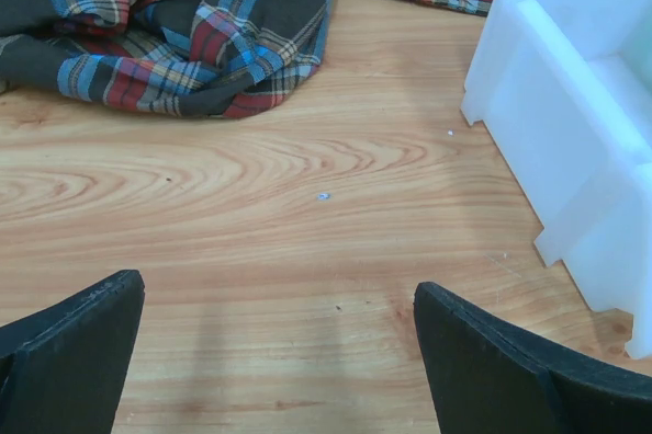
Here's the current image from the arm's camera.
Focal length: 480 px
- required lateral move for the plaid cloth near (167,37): left
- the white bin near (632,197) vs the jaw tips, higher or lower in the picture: higher
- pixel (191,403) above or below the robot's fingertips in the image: below
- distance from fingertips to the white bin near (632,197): 0.128 metres
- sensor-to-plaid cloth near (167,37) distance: 0.296 metres
